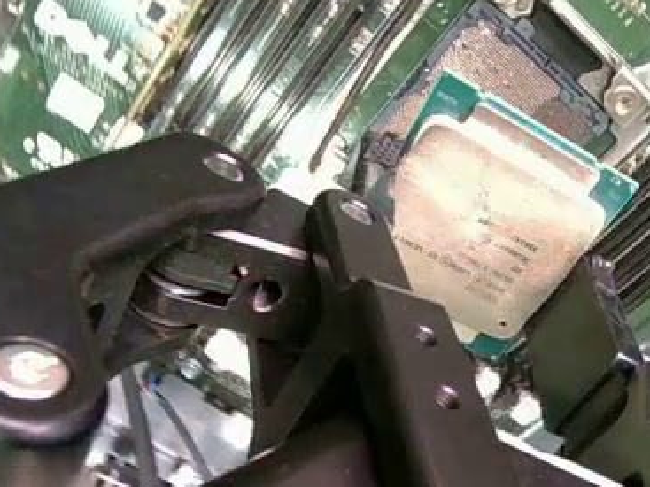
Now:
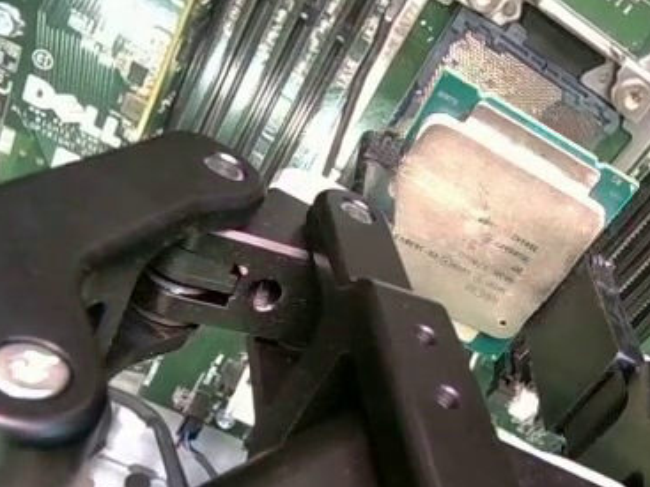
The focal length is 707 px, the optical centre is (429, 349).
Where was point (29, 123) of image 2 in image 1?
[36, 45]
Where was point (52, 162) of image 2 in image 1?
[52, 91]
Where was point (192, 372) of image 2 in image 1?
hidden
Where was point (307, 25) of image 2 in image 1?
out of view
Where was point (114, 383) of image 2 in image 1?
hidden
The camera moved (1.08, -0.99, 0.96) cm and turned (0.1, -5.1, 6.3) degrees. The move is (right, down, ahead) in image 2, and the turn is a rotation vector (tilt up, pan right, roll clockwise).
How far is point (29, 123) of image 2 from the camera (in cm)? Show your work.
Match in image 1: (36, 45)
Lens distortion: too large to triangulate
Depth by eye ≈ 19.4 cm
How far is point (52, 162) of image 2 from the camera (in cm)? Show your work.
Match in image 1: (52, 91)
Lens distortion: too large to triangulate
Depth by eye ≈ 20.2 cm
